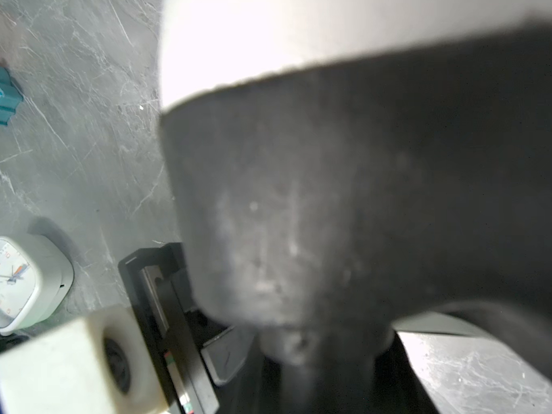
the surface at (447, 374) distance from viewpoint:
21.9cm
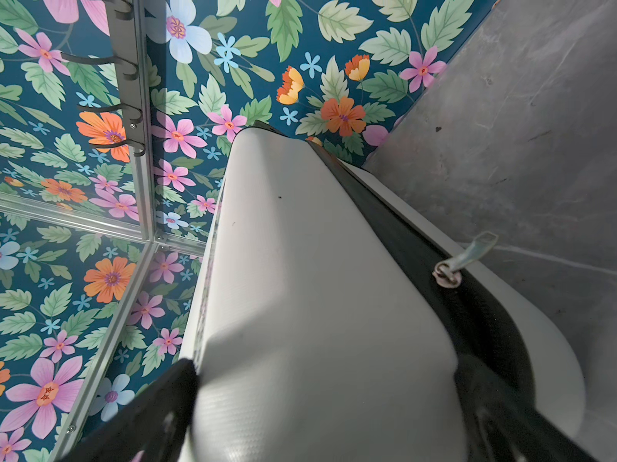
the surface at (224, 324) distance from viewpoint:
10.0cm
